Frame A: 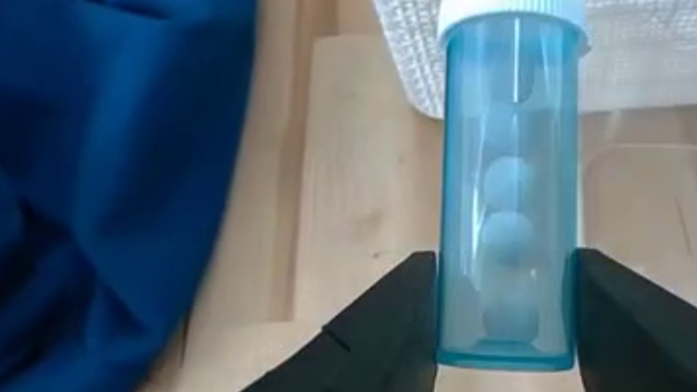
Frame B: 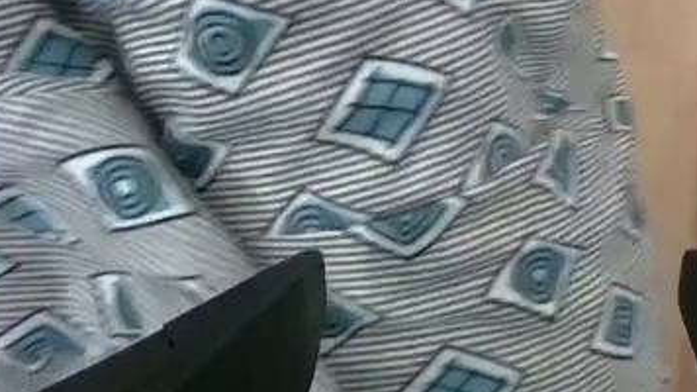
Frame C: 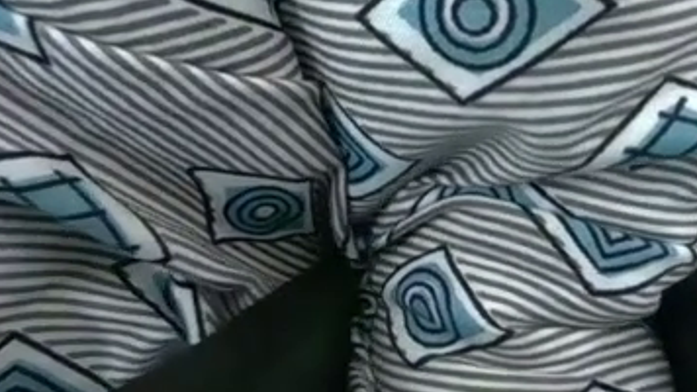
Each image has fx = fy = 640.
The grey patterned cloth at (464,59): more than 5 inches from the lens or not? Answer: No
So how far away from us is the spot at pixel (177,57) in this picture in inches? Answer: 2.9 inches
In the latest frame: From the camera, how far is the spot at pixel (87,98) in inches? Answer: 3.0 inches
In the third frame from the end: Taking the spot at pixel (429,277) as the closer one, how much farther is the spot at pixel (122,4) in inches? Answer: 8.7 inches
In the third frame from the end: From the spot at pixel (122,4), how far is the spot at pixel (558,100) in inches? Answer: 10.5 inches
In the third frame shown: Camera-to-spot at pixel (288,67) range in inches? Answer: 3.0 inches
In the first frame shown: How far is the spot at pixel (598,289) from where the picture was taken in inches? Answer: 3.4 inches
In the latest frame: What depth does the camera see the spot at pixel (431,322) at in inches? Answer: 3.2 inches
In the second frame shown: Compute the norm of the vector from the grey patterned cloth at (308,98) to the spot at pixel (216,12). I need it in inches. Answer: 0.9 inches
